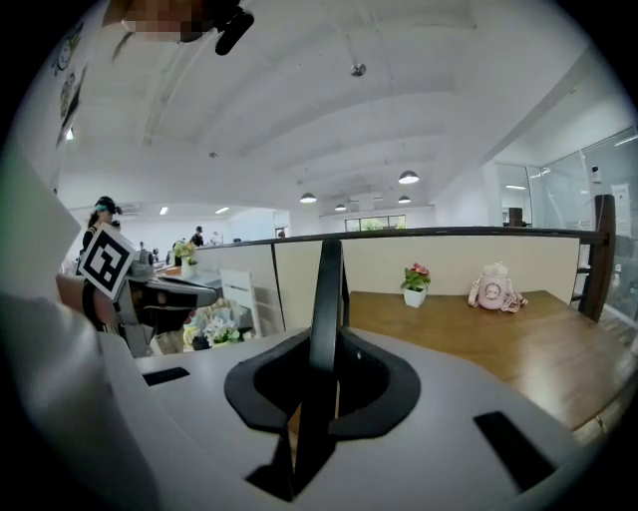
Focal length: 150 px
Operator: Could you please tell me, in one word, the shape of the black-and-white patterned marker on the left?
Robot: Square
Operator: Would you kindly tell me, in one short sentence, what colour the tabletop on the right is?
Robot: The tabletop is brown.
Operator: please estimate depth for the spot at 403,144
(in m)
Robot: 3.3
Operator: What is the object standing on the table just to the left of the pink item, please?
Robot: A small potted flower
Operator: Quick one: depth of the plant at pixel 415,281? (in m)
Robot: 0.5
Operator: Are the camera and the white chair at pixel 243,294 separated by more than 1.3 m? Reply YES or NO.
Robot: NO
